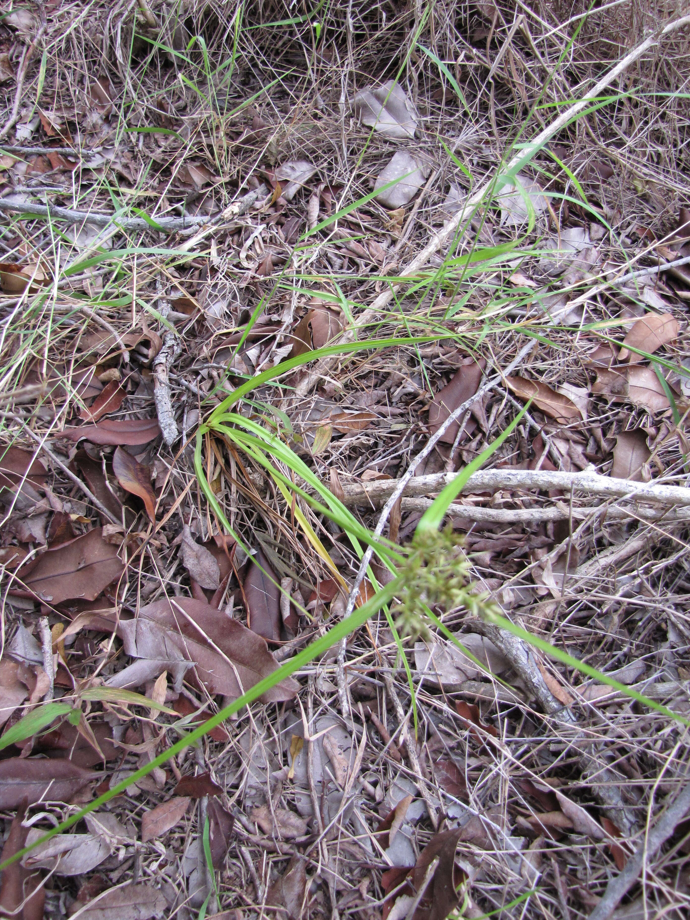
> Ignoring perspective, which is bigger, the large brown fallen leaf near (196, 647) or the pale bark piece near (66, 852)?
It's the large brown fallen leaf.
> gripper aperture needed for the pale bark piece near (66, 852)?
Best guess: 2.6 cm.
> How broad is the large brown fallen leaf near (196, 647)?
Around 4.8 cm across.
